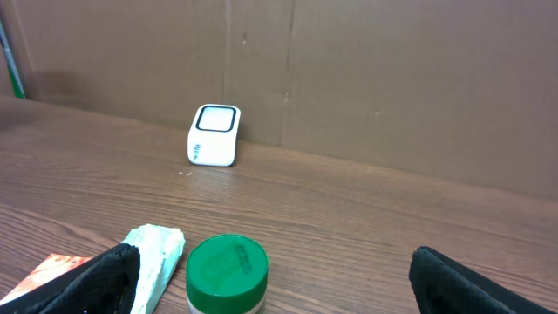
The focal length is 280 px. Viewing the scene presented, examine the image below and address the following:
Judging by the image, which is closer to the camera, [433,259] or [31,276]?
[433,259]

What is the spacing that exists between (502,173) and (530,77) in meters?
0.18

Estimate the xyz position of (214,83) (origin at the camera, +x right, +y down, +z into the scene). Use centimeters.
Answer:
(-14.3, -16.6, 64.5)

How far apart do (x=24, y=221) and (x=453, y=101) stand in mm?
693

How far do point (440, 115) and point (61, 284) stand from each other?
59.5 cm

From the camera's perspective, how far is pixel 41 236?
1.129 ft

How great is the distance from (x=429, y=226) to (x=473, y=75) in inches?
10.91

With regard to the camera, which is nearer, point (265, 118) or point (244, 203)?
point (244, 203)

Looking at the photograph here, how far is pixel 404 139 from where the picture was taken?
1.853ft

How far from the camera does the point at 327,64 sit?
55.5cm

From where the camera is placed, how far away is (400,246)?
0.38 m

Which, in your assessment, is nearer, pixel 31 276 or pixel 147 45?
pixel 31 276

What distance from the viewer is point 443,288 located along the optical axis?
0.08m

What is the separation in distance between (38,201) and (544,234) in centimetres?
76.0

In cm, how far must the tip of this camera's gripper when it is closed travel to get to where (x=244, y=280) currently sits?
13.5

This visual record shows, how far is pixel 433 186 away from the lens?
544 mm

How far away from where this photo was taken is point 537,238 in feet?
1.39

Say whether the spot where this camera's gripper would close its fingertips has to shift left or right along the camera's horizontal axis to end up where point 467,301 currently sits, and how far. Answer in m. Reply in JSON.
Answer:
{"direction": "right", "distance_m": 0.046}

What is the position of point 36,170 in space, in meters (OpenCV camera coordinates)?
(-0.411, 0.025, 0.478)

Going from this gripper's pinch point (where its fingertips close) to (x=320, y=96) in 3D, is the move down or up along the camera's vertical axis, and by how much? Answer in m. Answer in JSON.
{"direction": "up", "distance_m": 0.157}

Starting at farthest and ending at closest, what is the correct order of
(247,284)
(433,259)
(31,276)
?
(31,276) → (247,284) → (433,259)

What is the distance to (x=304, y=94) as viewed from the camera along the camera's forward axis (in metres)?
0.59

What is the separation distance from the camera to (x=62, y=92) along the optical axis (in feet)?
2.64

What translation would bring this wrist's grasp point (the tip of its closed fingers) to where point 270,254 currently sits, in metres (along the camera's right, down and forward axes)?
(-0.007, 0.087, 0.255)

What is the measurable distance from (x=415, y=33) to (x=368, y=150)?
234mm

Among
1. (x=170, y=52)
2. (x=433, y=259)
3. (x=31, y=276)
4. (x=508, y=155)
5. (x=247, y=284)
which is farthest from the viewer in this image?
(x=170, y=52)

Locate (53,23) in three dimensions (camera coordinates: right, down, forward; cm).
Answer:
(-57.4, -34.0, 72.1)
